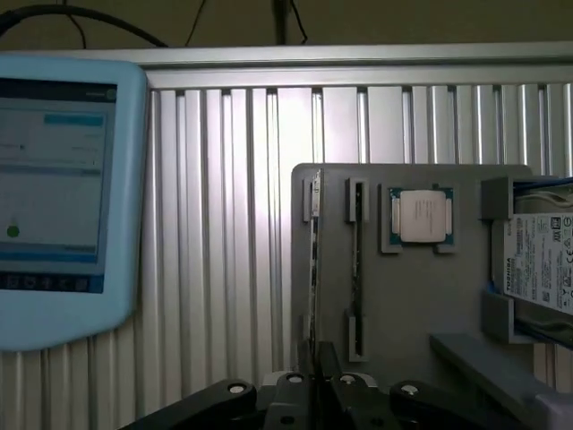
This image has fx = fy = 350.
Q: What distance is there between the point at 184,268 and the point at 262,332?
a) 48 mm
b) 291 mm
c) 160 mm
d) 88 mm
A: d)
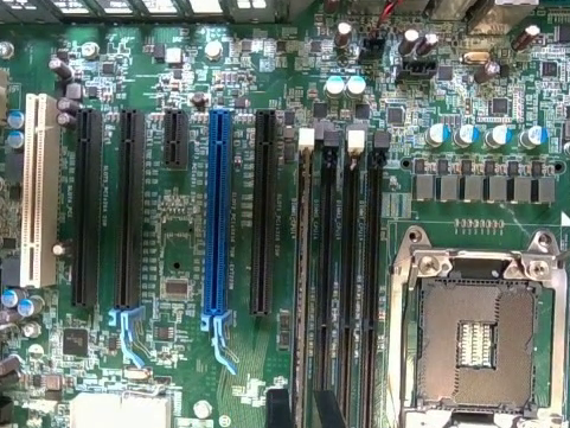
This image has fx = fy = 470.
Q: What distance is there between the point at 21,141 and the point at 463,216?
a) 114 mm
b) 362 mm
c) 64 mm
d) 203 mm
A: d)
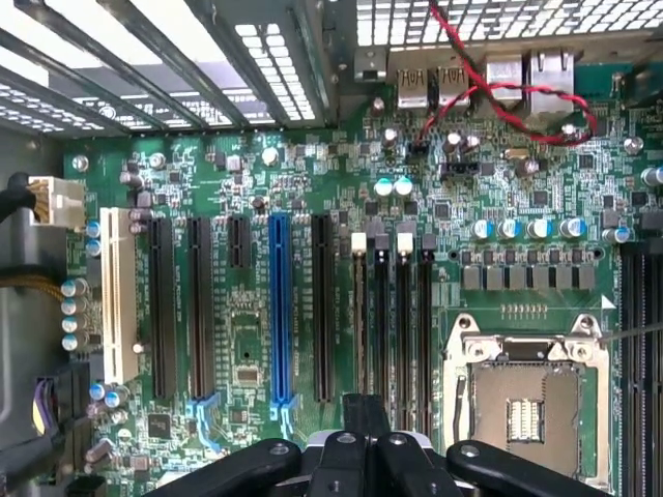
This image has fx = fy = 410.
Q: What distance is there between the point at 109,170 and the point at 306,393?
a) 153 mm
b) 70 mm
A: a)
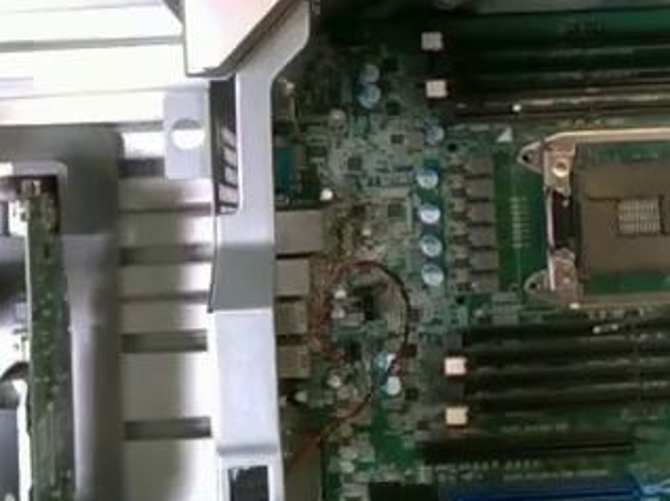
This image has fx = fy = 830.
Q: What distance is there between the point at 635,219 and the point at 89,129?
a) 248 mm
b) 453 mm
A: a)
